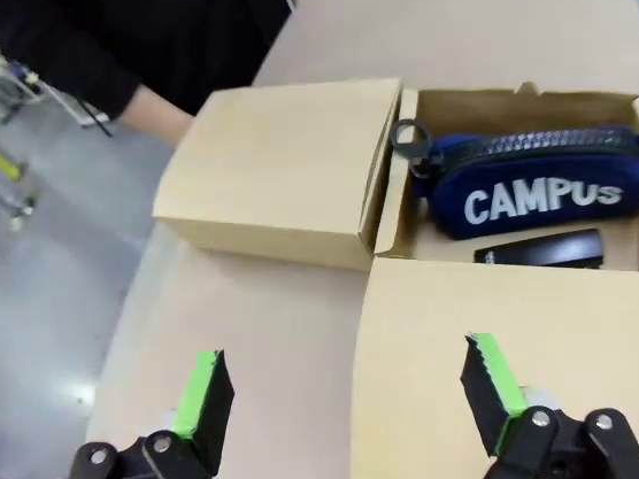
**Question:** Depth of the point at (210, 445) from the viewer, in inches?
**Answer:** 4.1 inches.

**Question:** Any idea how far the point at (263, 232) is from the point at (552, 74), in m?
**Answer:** 0.402 metres.

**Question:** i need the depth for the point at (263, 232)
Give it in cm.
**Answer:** 38.5 centimetres.

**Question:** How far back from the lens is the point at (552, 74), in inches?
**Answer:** 17.3 inches.

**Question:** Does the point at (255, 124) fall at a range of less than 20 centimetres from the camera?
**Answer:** No.

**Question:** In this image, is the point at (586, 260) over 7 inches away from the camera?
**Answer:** Yes.

